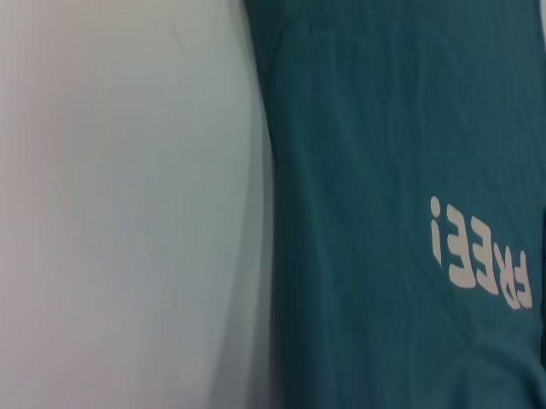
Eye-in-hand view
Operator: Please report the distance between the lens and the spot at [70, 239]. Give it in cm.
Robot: Its depth is about 15.5 cm.
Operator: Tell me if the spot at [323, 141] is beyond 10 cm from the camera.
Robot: Yes
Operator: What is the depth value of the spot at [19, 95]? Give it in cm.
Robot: About 15.3 cm from the camera.
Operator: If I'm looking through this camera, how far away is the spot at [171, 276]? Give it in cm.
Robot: The camera is 17.9 cm from the spot at [171, 276].
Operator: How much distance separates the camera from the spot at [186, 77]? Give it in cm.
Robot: Somewhere near 20.3 cm.
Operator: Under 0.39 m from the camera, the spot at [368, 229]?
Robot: Yes
